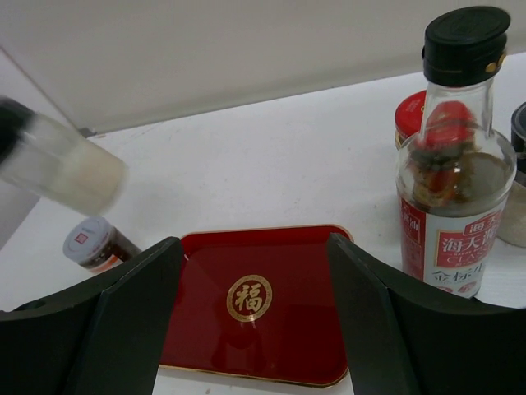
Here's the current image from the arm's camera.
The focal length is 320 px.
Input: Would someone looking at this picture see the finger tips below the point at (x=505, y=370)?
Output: No.
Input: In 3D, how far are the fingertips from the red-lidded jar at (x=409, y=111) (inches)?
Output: 8.1 inches.
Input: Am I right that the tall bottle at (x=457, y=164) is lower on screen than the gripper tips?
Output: No.
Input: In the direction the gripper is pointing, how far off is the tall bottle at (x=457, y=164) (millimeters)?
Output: 46 millimeters.
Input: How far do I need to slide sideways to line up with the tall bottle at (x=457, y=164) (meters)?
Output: 0.111 meters right.
